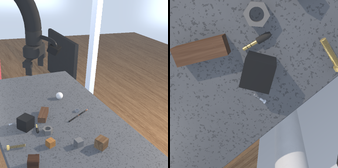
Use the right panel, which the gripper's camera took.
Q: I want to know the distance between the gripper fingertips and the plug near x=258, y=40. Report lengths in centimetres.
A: approximately 26.0 centimetres
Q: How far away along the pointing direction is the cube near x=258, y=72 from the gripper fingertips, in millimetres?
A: approximately 219 millimetres
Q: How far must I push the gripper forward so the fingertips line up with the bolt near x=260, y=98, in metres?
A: approximately 0.263 metres
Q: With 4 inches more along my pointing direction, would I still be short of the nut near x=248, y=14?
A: yep
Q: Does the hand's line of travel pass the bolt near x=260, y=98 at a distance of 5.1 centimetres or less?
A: nope
